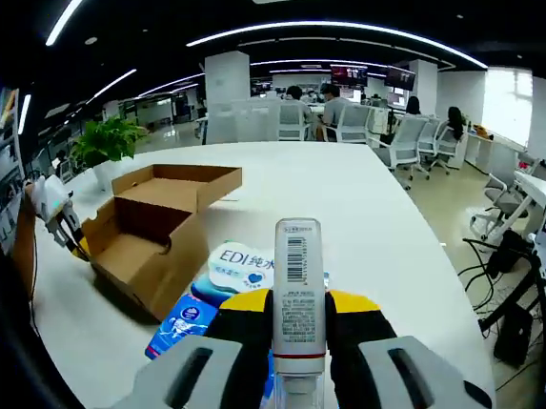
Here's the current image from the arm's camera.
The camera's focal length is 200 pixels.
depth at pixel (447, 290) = 209 mm.
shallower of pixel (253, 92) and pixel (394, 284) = Pixel (394, 284).
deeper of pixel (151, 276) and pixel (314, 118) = Pixel (314, 118).
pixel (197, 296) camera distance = 211 mm.
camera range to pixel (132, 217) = 388 mm.
